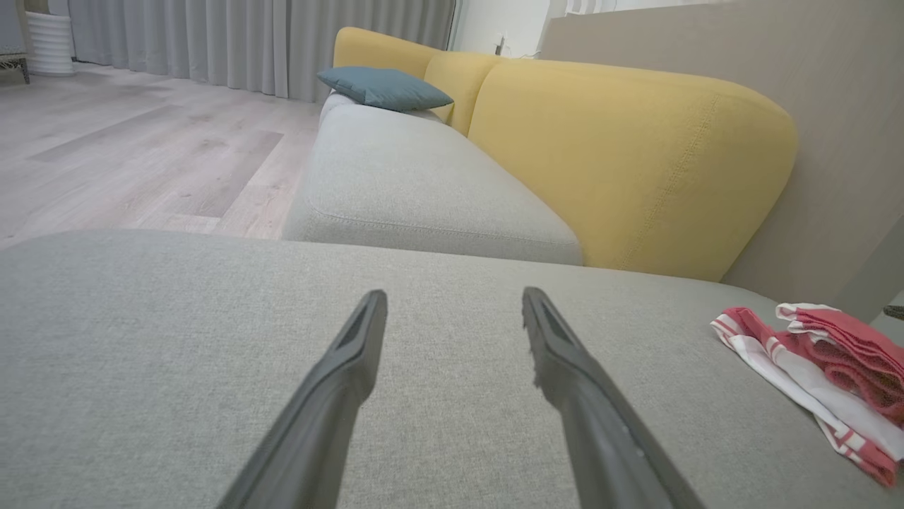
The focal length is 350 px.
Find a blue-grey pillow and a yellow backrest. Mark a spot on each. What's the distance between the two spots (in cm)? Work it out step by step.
Blue-grey pillow: pixel (387, 89), depth ≈ 149.2 cm
Yellow backrest: pixel (651, 153), depth ≈ 62.0 cm
Offset across the image ≈ 86.1 cm
Depth offset = 149.2 − 62.0 = 87.2 cm
Distance = √(offset across the image² + depth offset²) = √(86.1² + 87.2²) = 122.5 cm
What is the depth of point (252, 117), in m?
2.277
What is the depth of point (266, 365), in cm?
21.7
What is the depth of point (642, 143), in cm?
64.0
